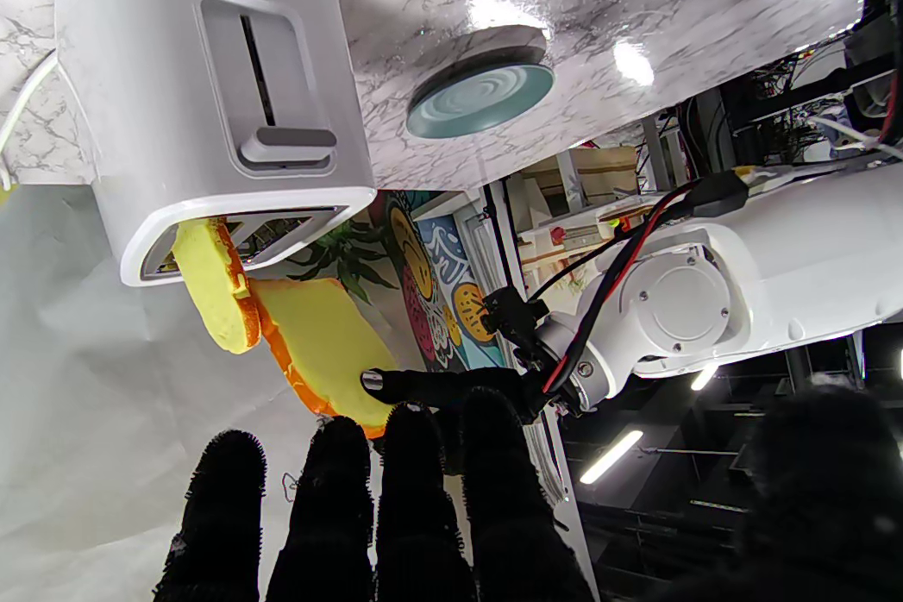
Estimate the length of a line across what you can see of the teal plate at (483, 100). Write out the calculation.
Actual size ≈ 18.0 cm
Opposite edges: (406, 126), (553, 77)
Apparent size = sqrt((553 - 406)^2 + (126 - 77)^2) = 155 px
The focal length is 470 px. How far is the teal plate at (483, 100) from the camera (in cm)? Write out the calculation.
Depth = focal length * actual size / apparent size = 470 * 18.0 / 155 = 54.6 cm
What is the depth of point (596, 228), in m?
2.907
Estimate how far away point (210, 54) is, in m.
0.216
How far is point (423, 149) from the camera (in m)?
0.754
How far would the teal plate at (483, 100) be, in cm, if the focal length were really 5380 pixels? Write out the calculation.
Depth = focal length * actual size / apparent size = 5380 * 18.0 / 155 = 624.8 cm
